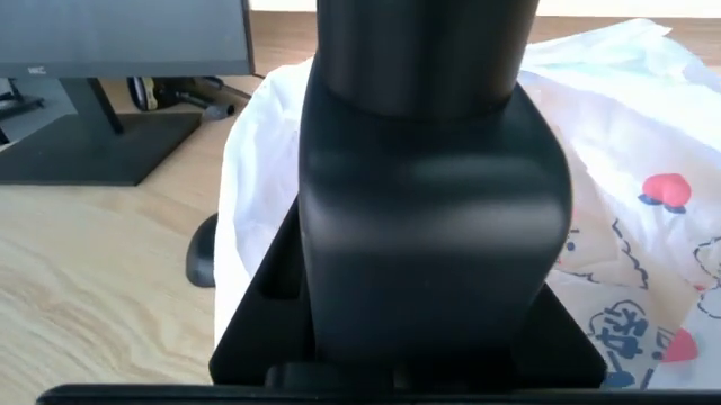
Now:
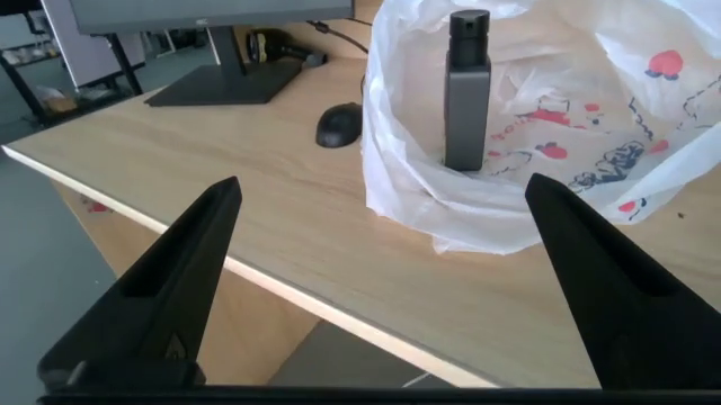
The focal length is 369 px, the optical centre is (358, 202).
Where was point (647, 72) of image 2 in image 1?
[641, 197]
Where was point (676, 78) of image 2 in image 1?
[682, 211]
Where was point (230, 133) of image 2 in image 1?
[65, 246]
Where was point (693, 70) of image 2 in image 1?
[705, 205]
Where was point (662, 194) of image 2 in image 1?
out of view
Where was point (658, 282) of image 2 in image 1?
on the gripper
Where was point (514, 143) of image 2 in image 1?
hidden
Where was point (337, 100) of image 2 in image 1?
hidden
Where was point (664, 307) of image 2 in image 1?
on the gripper
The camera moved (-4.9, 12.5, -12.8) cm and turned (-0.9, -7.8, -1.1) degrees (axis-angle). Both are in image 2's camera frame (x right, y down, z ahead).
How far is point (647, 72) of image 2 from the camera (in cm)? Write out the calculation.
Match in image 1: (641, 197)
Lens distortion: small
Without the rotation = (641, 197) rotated by (0.9, 7.8, 1.1) degrees = (731, 197)
Shift in y = 197 - 72 = 125 px
Pixels from centre = 197 - 202 = -5 px
Depth = (focal length × move down - pixels from centre × move ahead) / shift = (369 × 12.5 - (-5) × (-12.8)) / 125 = (4612.5 - 64) / 125 = 4548.5 / 125 = 36.4 cm
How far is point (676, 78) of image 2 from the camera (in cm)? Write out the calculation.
Match in image 1: (682, 211)
Lens distortion: small
Without the rotation = (682, 211) rotated by (0.9, 7.8, 1.1) degrees = (783, 214)
Shift in y = 214 - 78 = 136 px
Pixels from centre = 214 - 202 = 12 px
Depth = (focal length × move down - pixels from centre × move ahead) / shift = (369 × 12.5 - 12 × (-12.8)) / 136 = (4612.5 - (-153.6)) / 136 = 4766.1 / 136 = 35.0 cm
